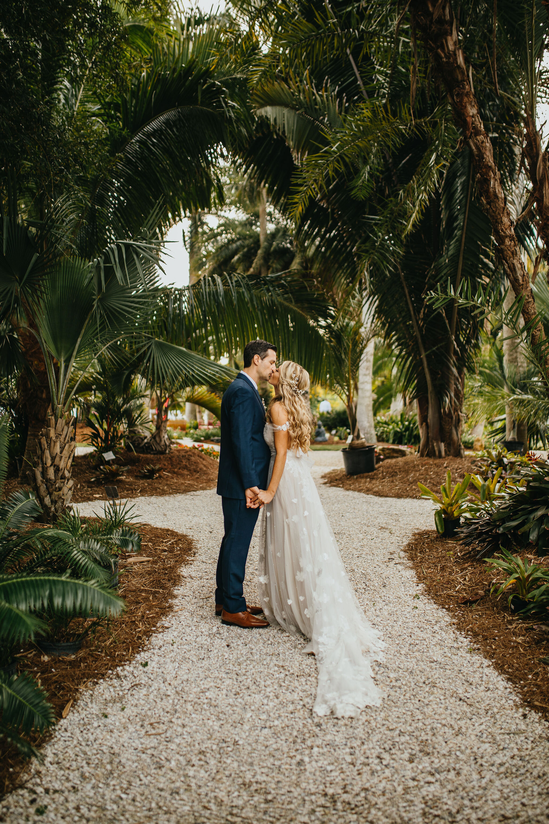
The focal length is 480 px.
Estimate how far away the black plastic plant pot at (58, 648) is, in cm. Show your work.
Opposite edges: (36, 645), (81, 646)
Physical size ≈ 24.1 cm
Size in the image = √((81 − 36)² + (646 − 645)²) = 45 px
Distance = focal length × physical size / size in the image = 480 × 24.1 / 45 = 257.1 cm
